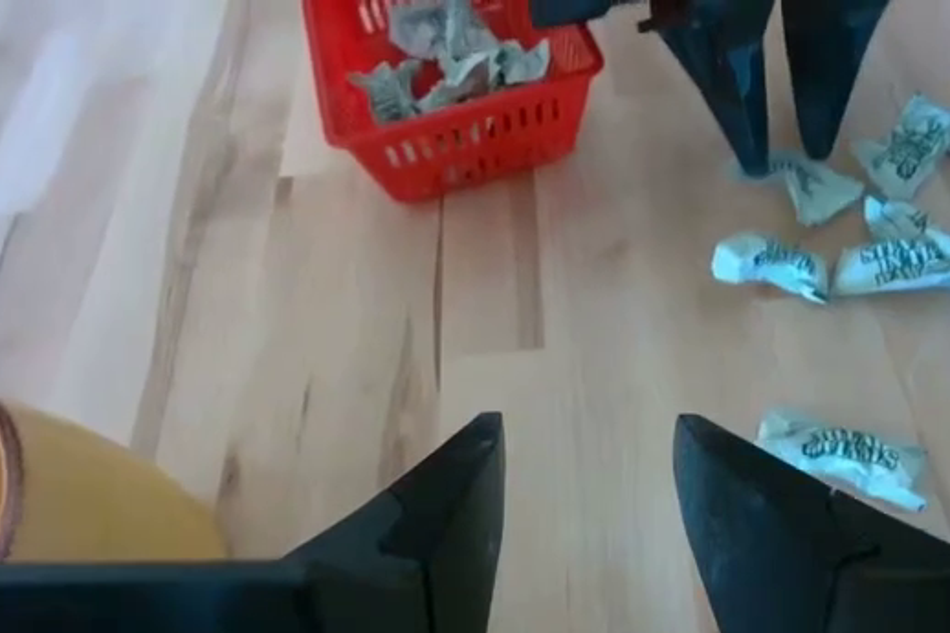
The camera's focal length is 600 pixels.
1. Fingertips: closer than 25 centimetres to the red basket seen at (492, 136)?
yes
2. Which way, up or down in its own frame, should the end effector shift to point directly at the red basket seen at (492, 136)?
up
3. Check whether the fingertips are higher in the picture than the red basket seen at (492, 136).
no
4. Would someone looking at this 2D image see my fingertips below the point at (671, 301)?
yes
